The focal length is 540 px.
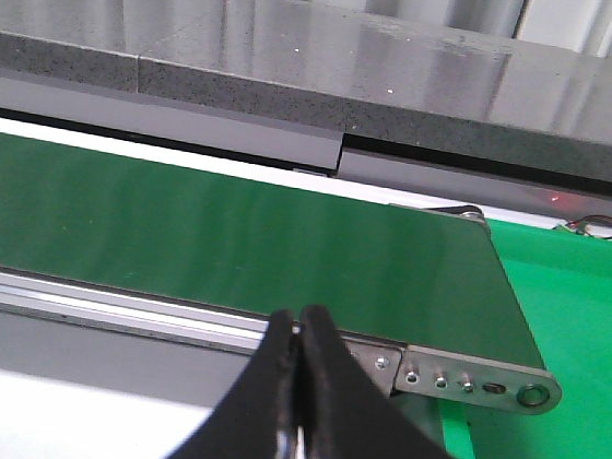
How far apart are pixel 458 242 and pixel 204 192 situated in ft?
0.597

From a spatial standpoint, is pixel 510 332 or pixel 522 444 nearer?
pixel 510 332

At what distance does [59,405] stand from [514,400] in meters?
0.243

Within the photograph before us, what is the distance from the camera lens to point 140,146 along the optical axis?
589 millimetres

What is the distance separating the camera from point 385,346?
0.280 m

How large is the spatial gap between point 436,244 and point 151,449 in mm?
218

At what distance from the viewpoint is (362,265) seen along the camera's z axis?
0.336 m

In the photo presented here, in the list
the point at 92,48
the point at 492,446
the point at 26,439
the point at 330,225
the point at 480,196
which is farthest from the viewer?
the point at 480,196

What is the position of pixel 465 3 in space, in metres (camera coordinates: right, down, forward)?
(0.328, -0.466, 1.105)

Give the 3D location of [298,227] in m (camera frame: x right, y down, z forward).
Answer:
(-0.005, -0.001, 0.361)

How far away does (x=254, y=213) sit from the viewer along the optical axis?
1.206ft

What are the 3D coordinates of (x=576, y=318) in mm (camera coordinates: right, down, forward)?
(219, 72, 449)

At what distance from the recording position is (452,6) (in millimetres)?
1084

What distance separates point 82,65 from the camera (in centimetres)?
54.7

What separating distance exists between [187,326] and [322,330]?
19.6 cm

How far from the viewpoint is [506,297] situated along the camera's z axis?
1.095 ft

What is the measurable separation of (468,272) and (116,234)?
22.0 cm

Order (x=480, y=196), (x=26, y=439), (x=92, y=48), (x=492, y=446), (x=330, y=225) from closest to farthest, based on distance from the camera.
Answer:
(x=26, y=439), (x=492, y=446), (x=330, y=225), (x=92, y=48), (x=480, y=196)

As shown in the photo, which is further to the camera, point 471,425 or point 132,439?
point 471,425

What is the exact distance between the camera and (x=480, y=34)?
1.069 metres

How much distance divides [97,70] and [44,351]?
13.19 inches

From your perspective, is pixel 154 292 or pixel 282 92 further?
pixel 282 92

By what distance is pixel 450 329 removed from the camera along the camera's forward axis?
0.297m
